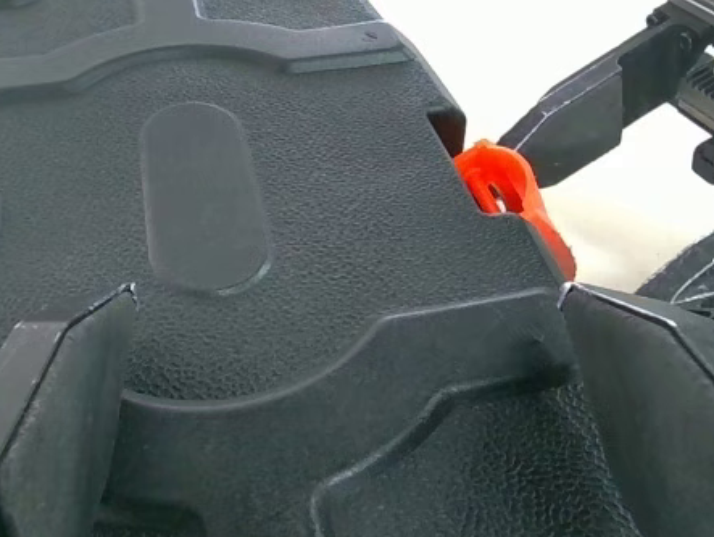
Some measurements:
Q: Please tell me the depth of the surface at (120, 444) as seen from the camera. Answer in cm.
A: Maybe 8.9 centimeters.
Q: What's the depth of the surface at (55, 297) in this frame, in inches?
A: The surface at (55, 297) sits about 4.3 inches away.
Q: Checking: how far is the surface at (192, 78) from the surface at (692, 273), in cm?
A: About 12.4 centimeters apart.
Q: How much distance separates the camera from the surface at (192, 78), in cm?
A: Looks like 15.6 centimeters.
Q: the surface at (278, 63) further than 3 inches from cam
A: Yep.
